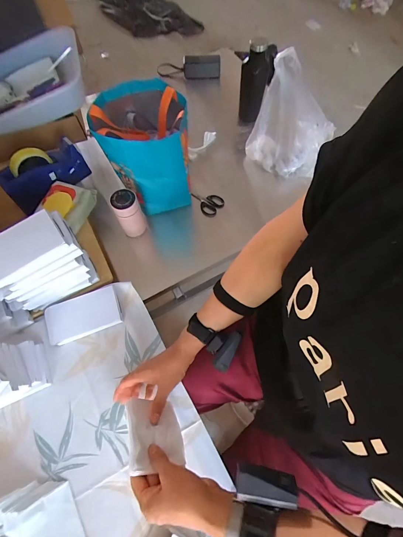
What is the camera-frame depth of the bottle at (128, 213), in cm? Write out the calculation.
Edges: (118, 190), (140, 236)
Physical size across the view: about 13.0 cm
Size in the image = sqrt((140 - 118)^2 + (236 - 190)^2) = 51 px
Focal length: about 280 px
Depth = focal length * physical size / size in the image = 280 * 13.0 / 51 = 71.4 cm
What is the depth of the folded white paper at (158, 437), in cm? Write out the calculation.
Edges: (142, 398), (142, 476)
Physical size across the view: about 12.4 cm
Size in the image = 476 - 398 = 78 px
Depth = focal length * physical size / size in the image = 280 * 12.4 / 78 = 44.5 cm
